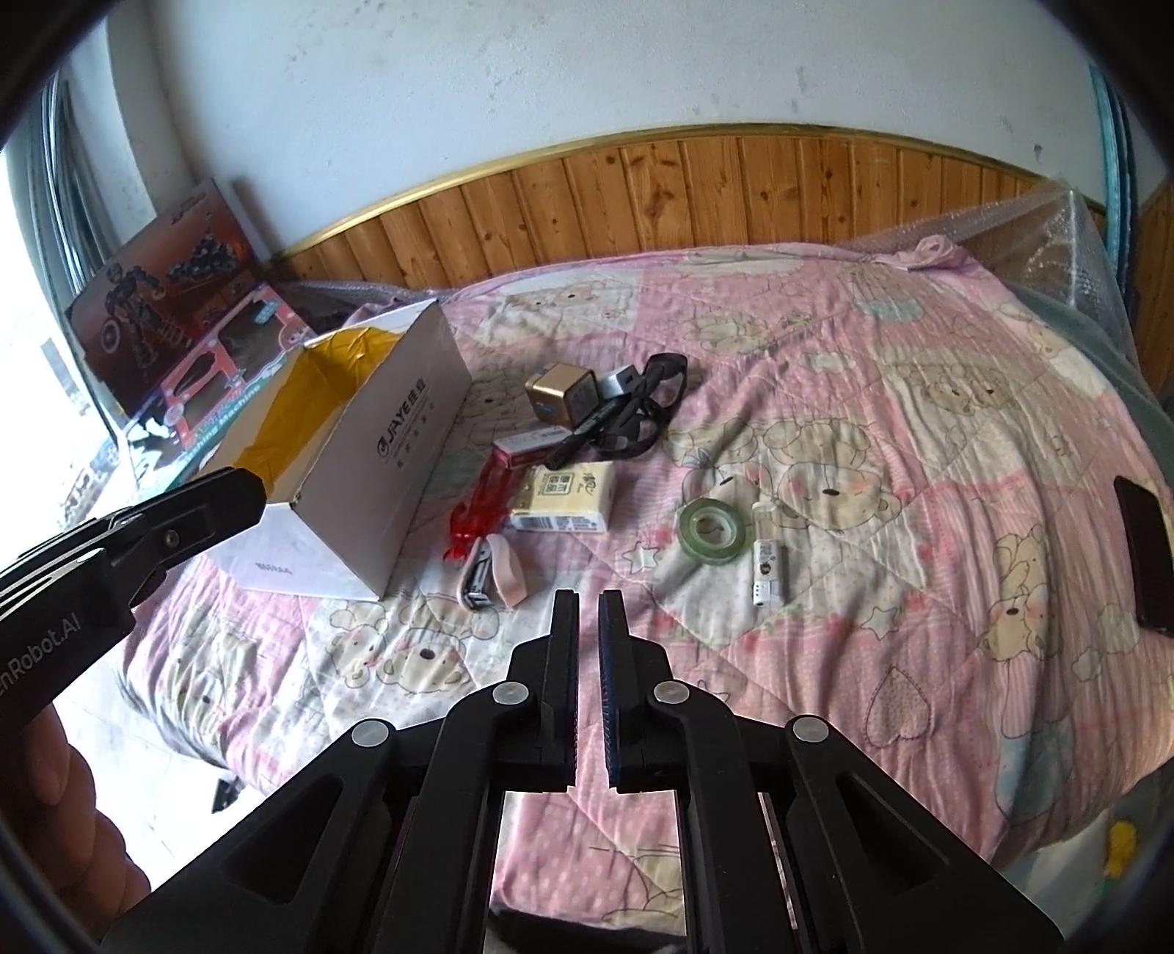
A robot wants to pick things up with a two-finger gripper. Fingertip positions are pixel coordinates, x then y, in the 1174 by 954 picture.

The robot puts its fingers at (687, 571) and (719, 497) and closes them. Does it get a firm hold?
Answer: Yes

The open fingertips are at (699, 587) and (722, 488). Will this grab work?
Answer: Yes

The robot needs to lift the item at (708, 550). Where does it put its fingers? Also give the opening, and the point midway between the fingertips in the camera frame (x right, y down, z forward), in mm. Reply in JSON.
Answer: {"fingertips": [[697, 580], [712, 492]], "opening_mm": 79, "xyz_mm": [89, 33, 312]}

